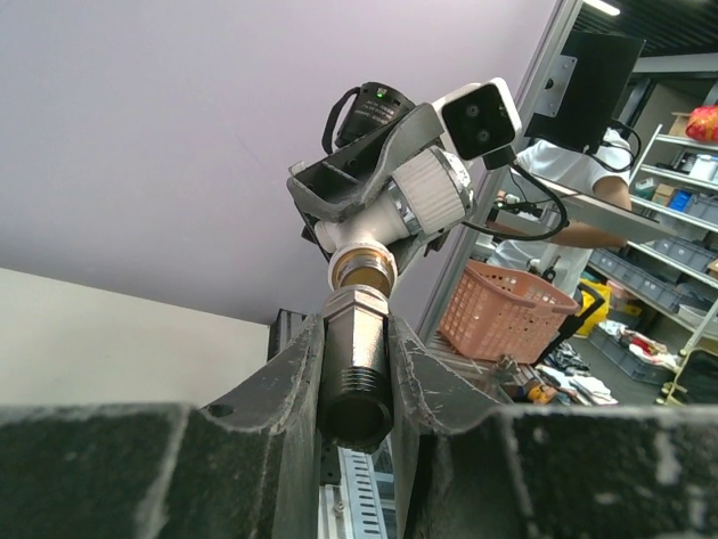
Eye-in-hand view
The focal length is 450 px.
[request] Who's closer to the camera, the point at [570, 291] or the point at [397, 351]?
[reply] the point at [397, 351]
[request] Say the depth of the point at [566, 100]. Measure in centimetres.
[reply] 86.8 centimetres
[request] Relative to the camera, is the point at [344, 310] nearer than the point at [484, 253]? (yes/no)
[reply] yes
